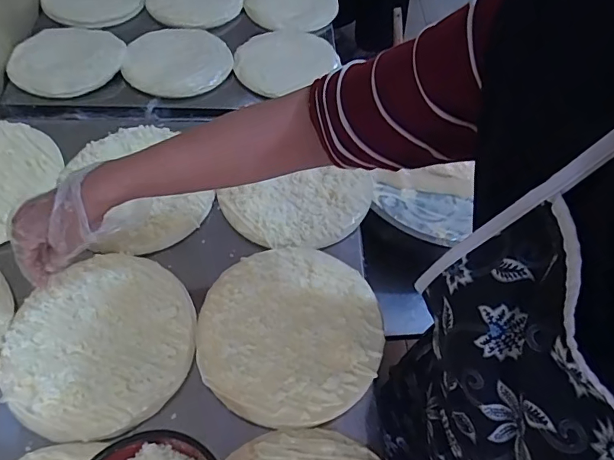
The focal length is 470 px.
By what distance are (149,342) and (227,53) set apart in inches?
23.72

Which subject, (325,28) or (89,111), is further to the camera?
(325,28)

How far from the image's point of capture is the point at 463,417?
1.152 ft

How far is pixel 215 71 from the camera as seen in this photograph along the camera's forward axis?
2.821 feet

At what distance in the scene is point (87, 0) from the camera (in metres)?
0.957

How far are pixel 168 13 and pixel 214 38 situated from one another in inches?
5.13

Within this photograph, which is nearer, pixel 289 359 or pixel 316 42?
pixel 289 359

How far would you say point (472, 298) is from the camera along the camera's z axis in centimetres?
28.9

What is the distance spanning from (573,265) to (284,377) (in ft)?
1.084

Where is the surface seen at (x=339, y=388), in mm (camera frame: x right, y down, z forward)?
(34, 162, 480)

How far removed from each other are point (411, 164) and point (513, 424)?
218mm

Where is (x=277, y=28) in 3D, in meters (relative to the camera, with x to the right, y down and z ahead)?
(-0.061, -0.411, 0.959)

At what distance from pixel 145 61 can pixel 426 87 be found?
0.688m

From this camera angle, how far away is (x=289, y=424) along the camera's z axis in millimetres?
470

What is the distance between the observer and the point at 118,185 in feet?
1.391

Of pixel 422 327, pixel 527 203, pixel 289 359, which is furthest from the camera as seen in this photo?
pixel 422 327

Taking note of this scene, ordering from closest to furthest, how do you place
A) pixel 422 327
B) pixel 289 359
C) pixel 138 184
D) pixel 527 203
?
1. pixel 527 203
2. pixel 138 184
3. pixel 289 359
4. pixel 422 327

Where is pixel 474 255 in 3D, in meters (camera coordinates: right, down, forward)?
(0.103, 0.015, 0.289)

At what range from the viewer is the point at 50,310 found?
51.8 cm

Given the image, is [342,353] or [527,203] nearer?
[527,203]

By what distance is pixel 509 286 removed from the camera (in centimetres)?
26.9

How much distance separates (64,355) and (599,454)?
1.573ft

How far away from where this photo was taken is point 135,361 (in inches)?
19.31
